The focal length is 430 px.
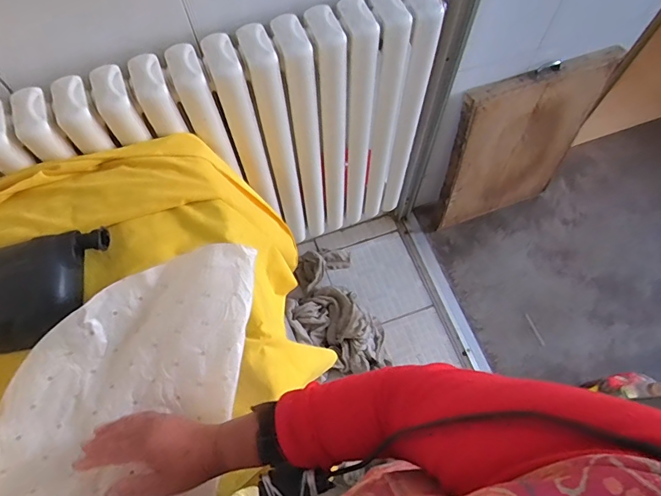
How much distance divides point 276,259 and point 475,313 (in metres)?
0.898

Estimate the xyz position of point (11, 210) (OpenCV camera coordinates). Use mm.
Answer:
(-468, -54, 624)

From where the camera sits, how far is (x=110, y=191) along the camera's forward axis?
0.643 metres

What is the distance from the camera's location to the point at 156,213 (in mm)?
640

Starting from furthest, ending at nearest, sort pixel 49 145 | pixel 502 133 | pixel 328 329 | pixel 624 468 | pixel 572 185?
pixel 572 185 → pixel 328 329 → pixel 502 133 → pixel 49 145 → pixel 624 468

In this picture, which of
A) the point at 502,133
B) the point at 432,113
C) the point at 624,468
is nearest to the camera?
the point at 624,468

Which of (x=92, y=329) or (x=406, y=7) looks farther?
(x=406, y=7)

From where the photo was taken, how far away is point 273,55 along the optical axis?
2.219 feet

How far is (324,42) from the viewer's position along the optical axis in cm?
69.2

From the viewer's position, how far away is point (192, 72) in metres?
0.659

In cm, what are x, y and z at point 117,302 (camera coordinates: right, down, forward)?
(-27.3, 7.0, 54.7)

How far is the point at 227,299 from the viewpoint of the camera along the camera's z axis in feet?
1.811

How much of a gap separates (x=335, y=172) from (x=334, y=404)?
2.341 ft

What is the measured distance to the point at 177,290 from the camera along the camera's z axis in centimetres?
55.7

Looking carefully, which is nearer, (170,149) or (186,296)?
(186,296)

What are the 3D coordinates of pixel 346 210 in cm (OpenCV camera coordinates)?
(4.6, -11.0, 124.0)

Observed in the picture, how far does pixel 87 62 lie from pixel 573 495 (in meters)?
0.820

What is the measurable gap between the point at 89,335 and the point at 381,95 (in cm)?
65.6

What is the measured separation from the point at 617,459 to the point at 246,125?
72.8 cm

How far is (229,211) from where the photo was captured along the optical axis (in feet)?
2.220

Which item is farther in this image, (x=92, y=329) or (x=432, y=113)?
(x=432, y=113)

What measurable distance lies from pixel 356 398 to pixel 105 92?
574mm

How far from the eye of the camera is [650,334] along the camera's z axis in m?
1.448
